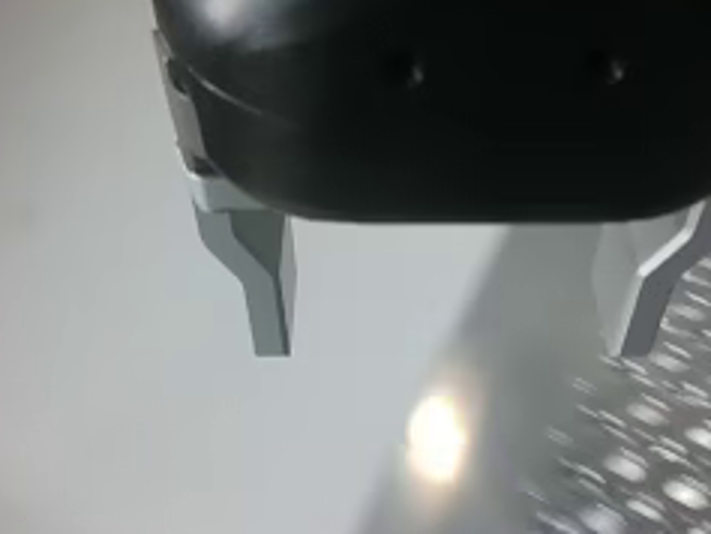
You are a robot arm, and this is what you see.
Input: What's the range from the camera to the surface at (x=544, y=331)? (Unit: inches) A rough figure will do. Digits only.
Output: 13
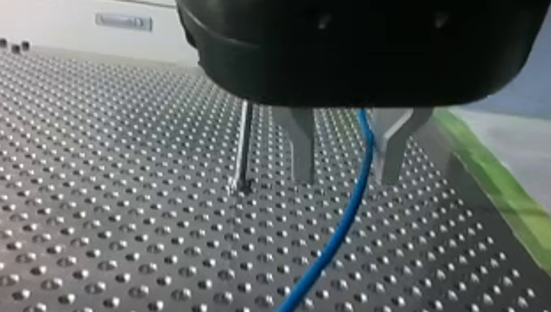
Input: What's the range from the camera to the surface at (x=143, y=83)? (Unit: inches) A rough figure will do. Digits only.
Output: 25
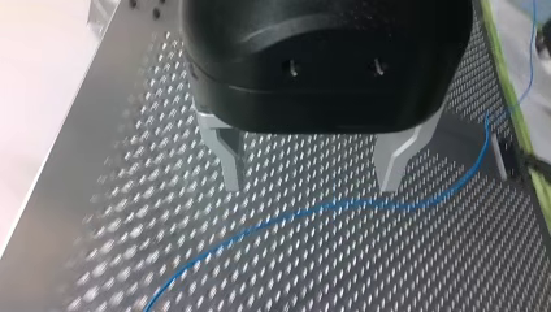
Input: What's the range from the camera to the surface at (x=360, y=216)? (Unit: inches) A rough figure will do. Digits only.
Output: 20
